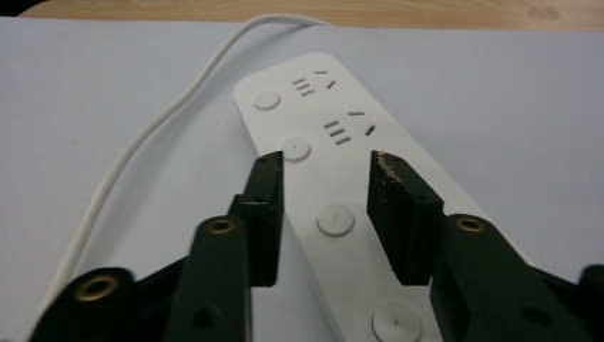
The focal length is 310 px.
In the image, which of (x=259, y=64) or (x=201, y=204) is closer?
(x=201, y=204)

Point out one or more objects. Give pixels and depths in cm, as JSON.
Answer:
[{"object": "strip", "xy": [321, 116], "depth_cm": 15.9}]

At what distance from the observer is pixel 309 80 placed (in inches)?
7.05

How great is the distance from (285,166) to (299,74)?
6.8 cm

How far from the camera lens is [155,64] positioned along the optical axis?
0.282 m

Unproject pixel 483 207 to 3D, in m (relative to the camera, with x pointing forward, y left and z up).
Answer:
(0.148, -0.088, -0.018)

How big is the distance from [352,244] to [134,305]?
2.94 inches

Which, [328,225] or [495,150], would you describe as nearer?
[328,225]

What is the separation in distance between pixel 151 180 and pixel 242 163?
5.9 centimetres

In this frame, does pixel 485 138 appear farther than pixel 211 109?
No

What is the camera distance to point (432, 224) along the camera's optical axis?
72 millimetres

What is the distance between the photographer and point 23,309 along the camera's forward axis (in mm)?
153

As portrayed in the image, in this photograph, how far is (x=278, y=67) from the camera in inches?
7.56

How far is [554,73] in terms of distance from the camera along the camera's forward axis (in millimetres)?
197

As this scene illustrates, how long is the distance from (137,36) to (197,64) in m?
0.106

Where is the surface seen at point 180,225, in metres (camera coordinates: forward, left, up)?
(0.169, 0.066, -0.030)

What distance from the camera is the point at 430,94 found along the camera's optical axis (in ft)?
0.664

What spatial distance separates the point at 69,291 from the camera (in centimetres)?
5.7
